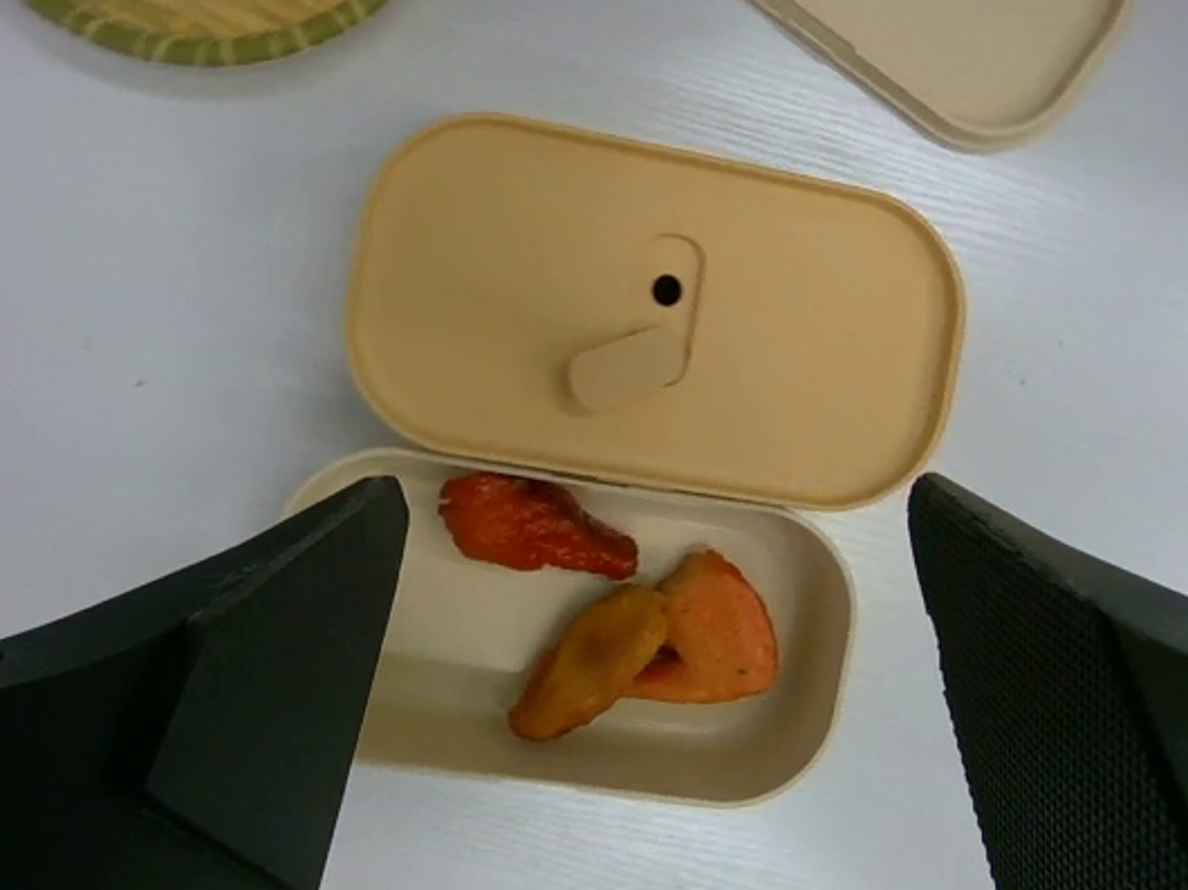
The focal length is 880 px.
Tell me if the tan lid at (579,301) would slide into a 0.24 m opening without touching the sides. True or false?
true
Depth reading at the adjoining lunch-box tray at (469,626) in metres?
0.314 m, roughly.
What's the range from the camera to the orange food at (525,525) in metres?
Its depth is about 0.285 m.
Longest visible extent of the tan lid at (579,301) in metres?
I'd put the tan lid at (579,301) at 0.189 m.
